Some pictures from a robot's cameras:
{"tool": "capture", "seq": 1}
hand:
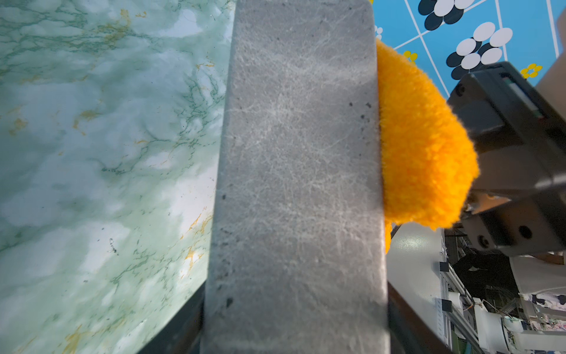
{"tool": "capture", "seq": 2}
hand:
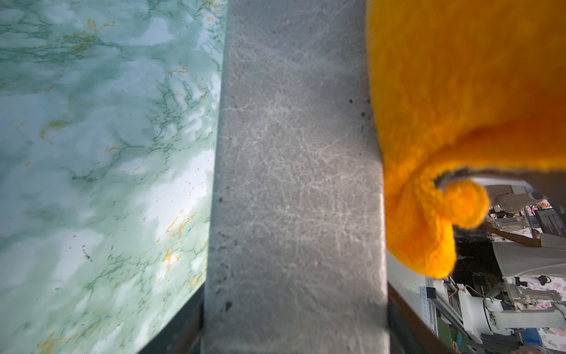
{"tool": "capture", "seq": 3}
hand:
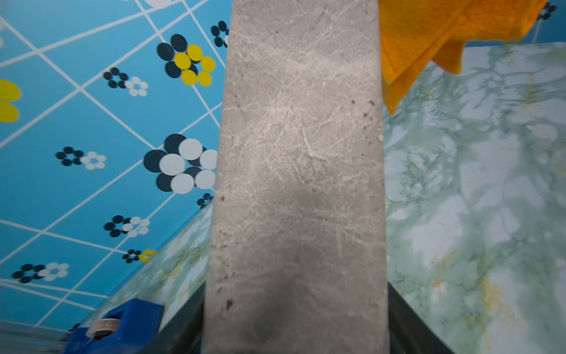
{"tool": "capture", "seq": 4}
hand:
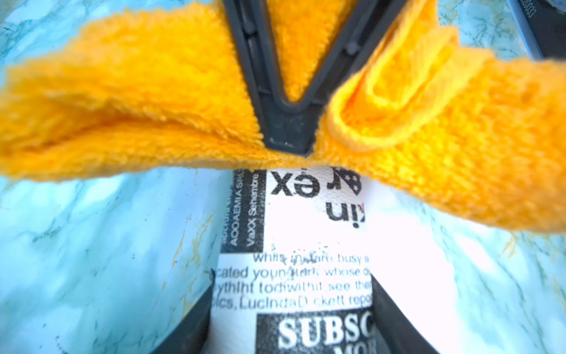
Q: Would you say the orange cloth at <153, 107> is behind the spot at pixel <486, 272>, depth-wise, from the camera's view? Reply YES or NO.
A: NO
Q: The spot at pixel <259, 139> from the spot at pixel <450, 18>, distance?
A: 9.5 inches
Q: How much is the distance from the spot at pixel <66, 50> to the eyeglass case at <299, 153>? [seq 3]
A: 20.4 inches
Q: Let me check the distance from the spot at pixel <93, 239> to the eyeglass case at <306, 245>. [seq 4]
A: 5.4 inches
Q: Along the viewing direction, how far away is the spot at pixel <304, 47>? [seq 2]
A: 3.1 inches
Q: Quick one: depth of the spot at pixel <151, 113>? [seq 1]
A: 8.4 inches
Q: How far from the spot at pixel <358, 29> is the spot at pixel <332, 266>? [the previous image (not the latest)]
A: 3.6 inches
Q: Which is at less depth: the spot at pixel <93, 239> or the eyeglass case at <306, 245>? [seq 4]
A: the eyeglass case at <306, 245>
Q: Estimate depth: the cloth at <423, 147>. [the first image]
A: 2.5 inches
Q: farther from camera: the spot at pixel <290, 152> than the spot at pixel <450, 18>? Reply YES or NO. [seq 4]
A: NO
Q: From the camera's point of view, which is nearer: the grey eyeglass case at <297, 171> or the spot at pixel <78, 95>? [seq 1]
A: the grey eyeglass case at <297, 171>
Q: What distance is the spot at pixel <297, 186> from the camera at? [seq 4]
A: 3.0 inches
